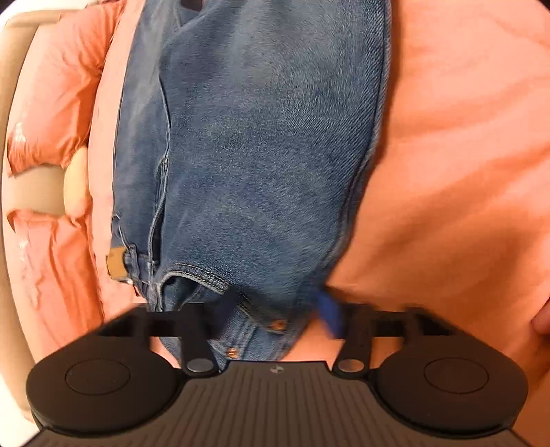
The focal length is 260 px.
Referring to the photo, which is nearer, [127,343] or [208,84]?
[127,343]

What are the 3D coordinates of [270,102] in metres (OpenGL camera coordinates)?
(-0.005, 0.078, -0.146)

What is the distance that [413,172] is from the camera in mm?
120

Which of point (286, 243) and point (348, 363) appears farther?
point (286, 243)

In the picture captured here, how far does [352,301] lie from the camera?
14.9cm

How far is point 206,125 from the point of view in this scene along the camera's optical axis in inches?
7.24

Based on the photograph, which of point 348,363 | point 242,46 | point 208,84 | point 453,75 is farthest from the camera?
point 208,84

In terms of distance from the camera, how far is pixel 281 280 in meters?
0.155

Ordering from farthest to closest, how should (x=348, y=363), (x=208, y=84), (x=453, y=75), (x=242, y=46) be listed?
(x=208, y=84) > (x=242, y=46) > (x=453, y=75) > (x=348, y=363)

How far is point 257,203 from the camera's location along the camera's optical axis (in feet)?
0.524

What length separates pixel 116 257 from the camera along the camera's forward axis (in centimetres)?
31.5

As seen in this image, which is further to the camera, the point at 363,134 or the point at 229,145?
the point at 229,145

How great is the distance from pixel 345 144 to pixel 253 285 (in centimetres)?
10.2

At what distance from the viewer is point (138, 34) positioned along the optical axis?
1.023 feet

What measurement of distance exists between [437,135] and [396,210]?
4.7 cm

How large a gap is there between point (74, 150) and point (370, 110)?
847 millimetres

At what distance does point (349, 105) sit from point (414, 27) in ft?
0.233

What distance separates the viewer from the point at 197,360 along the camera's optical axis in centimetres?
6.3

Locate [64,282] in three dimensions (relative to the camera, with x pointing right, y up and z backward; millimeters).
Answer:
(-628, -159, -551)

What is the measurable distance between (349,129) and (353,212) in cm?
4.6

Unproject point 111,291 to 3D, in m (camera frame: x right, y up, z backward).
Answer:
(-0.367, -0.139, -0.470)

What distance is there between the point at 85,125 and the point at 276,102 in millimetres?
784

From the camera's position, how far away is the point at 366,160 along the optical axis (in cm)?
12.8
